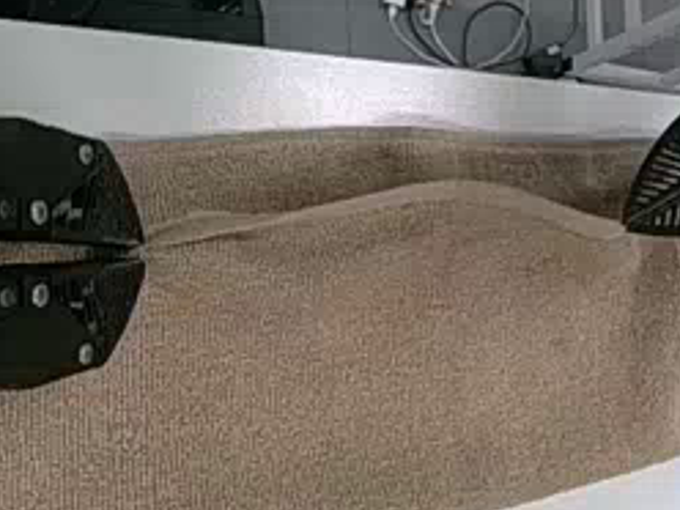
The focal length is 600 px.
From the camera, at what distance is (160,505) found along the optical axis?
216mm

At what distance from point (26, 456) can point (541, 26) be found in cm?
140.9

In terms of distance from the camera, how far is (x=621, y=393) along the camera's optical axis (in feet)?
0.990

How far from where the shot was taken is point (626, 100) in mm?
332

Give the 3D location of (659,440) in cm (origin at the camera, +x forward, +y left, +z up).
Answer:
(30.5, -16.5, -9.6)

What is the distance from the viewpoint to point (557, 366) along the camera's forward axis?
0.292 metres

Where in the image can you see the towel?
(412, 363)

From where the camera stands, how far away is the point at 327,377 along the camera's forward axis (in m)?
0.247

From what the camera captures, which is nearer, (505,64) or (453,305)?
(453,305)

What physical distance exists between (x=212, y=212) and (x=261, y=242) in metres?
0.023

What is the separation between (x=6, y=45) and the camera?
8.51 inches

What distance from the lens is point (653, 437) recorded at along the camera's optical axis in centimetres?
30.3

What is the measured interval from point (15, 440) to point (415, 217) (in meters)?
0.175

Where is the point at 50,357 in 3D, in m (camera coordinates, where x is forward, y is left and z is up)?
(0.153, 0.075, -0.027)

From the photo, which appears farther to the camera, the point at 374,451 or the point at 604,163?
the point at 604,163

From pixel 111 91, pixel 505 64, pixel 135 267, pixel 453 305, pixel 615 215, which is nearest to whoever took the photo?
pixel 135 267

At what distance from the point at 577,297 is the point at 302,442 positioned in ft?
0.508

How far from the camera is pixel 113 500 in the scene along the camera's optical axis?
0.211 meters
